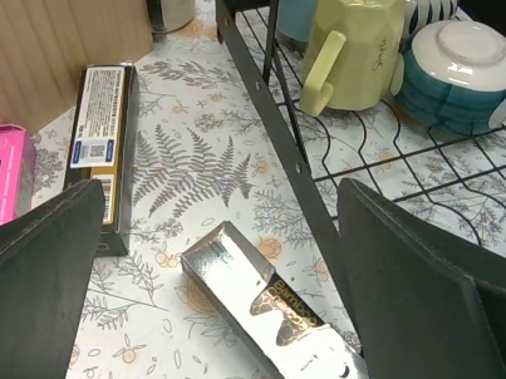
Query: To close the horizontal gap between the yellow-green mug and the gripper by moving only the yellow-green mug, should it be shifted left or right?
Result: left
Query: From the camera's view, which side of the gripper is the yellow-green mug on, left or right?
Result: right
